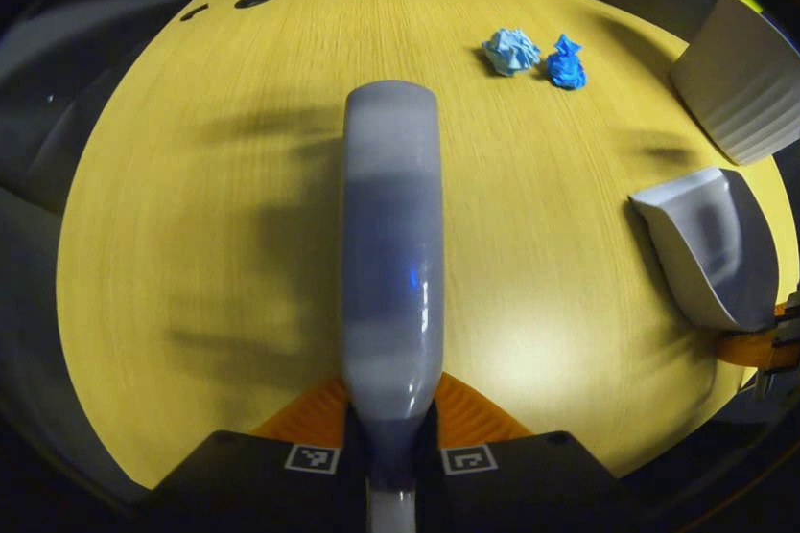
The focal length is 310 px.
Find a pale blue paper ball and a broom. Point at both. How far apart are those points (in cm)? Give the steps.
Pale blue paper ball: at (511, 51), depth: about 17.5 cm
Broom: at (392, 244), depth: about 10.6 cm
Difference across the image: about 17.6 cm
Depth difference = 17.5 - 10.6 = 6.9 cm
Distance = sqrt(difference across the image^2 + depth difference^2) = sqrt(17.6^2 + 6.9^2) = 18.9 cm
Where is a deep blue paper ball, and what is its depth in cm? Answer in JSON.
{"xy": [566, 64], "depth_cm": 18.6}
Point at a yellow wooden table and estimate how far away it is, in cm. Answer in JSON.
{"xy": [222, 216], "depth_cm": 16.8}
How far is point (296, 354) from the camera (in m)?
0.149
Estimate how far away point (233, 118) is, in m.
0.187
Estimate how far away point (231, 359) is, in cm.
14.5
